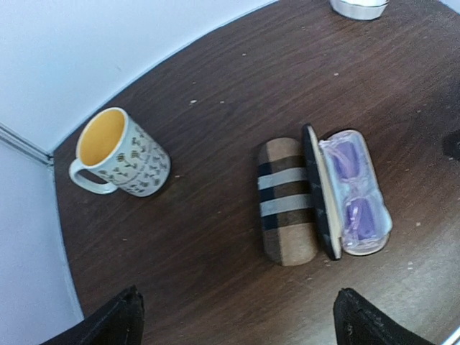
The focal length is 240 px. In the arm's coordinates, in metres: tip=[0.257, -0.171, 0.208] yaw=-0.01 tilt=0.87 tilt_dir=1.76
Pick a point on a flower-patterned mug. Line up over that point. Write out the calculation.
Flower-patterned mug: pixel (116, 150)
Where the gripper would land: (277, 289)
Offset right in the image ≈ -0.163 m
Offset up in the image ≈ 0.144 m
Image right, in the arm's axes = (cos(yaw), sin(yaw)) = (cos(-0.01), sin(-0.01)) = (1.000, -0.010)
Image up, in the arm's axes = (-sin(yaw), cos(yaw)) = (0.010, 1.000)
Move = offset right × image right + offset up × image up = -0.163 × (1.000, -0.010) + 0.144 × (0.010, 1.000) = (-0.162, 0.146) m
Goal = tip + move = (0.257, -0.171) + (-0.162, 0.146) = (0.095, -0.025) m
Length of the move = √((-0.162)² + 0.146²) = 0.218 m
Lined up already (within 0.02 m)? 0.218 ≥ 0.02, so no
